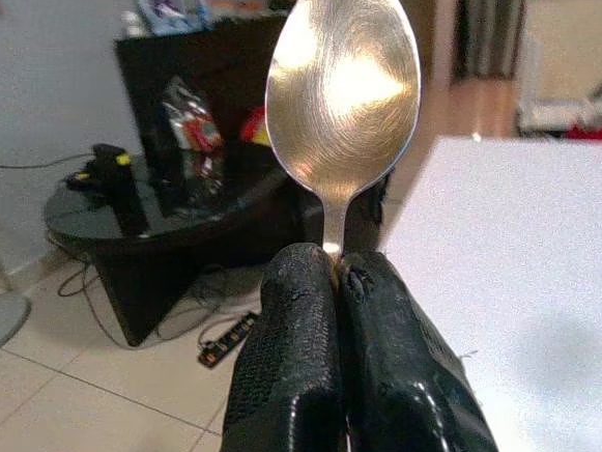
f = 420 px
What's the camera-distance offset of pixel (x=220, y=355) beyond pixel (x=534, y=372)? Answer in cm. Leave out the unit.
88.7
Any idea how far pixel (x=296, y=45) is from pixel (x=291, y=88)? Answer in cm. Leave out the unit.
1.3
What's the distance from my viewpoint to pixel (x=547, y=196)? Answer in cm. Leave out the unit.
46.0
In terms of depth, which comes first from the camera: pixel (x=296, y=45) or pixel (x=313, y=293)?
pixel (x=313, y=293)
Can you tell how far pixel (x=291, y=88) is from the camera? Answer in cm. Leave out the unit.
12.1
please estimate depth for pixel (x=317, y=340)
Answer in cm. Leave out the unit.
6.3
